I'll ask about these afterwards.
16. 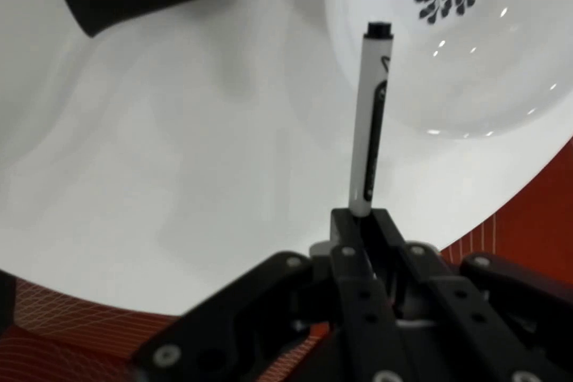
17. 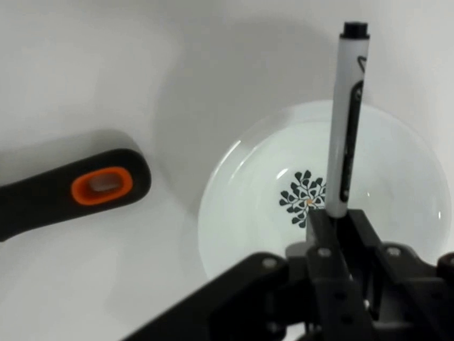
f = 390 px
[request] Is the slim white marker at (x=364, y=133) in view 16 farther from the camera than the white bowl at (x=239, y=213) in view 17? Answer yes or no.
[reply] no
